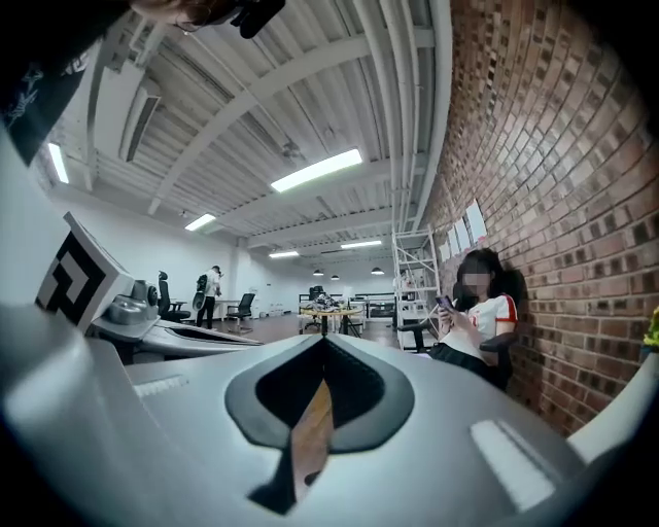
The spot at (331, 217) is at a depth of 3.735 meters.
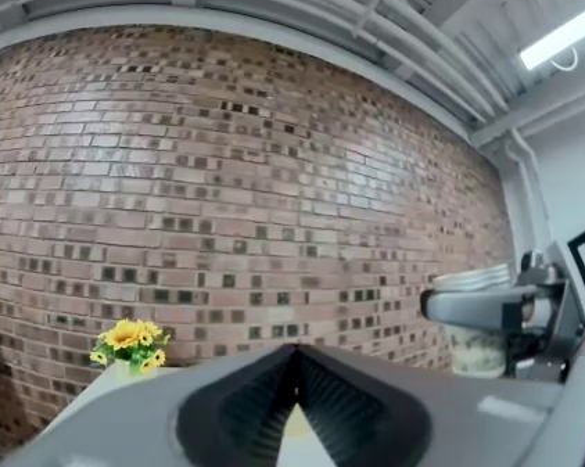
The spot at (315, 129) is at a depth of 0.894 meters.
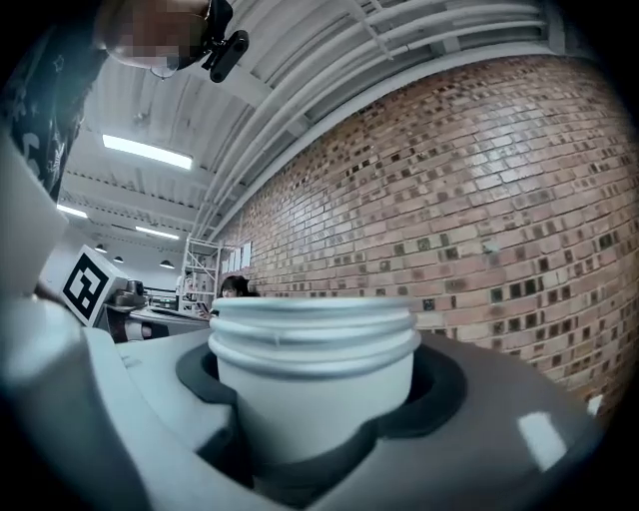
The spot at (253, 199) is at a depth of 1.769 meters.
